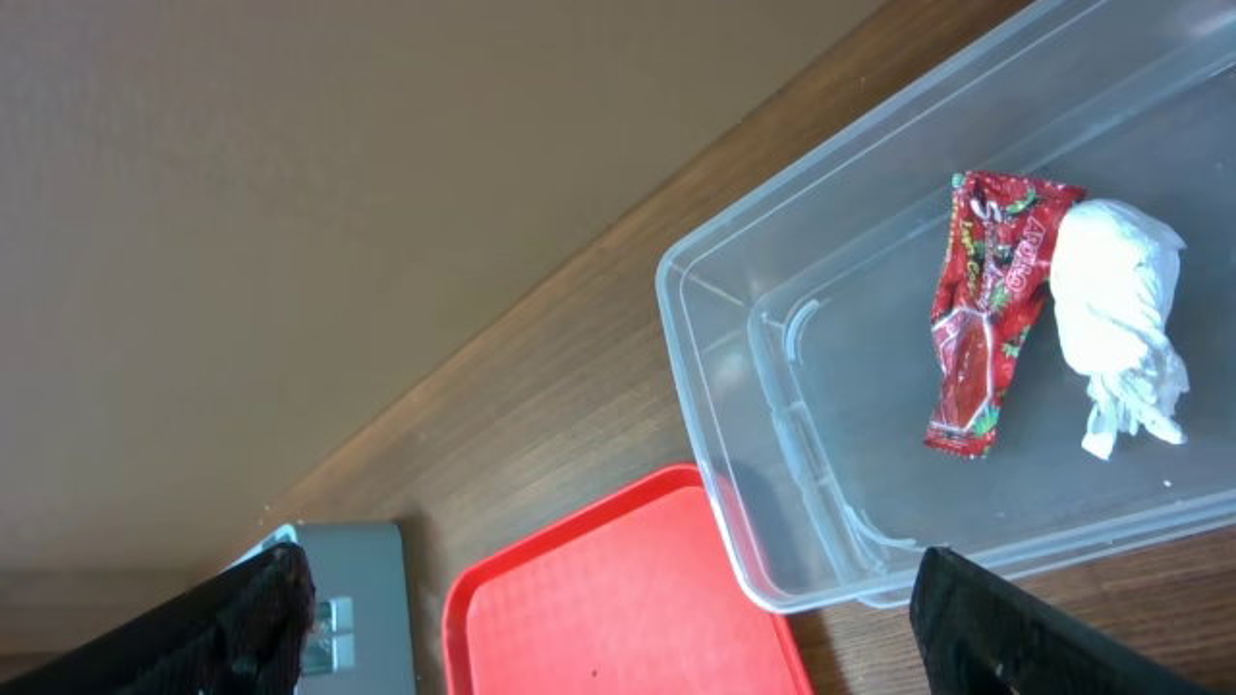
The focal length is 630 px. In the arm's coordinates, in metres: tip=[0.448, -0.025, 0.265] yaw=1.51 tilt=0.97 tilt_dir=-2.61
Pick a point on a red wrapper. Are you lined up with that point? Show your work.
Red wrapper: at (1011, 209)
Spot straight below the gripper: (976, 563)
Error right in the image ≈ 0.046 m
Error up in the image ≈ 0.159 m
Image right, in the arm's axes = (cos(yaw), sin(yaw)) = (cos(1.51), sin(1.51)) = (0.061, 0.998)
Image up, in the arm's axes = (-sin(yaw), cos(yaw)) = (-0.998, 0.061)
Move = error right × image right + error up × image up = 0.046 × (0.061, 0.998) + 0.159 × (-0.998, 0.061) = (-0.156, 0.056) m
Target = tip + move = (0.448, -0.025) + (-0.156, 0.056) = (0.292, 0.031) m
Distance to move = √((-0.156)² + 0.056²) = 0.166 m
Lined up (within 0.02 m)? 0.166 ≥ 0.02, so no
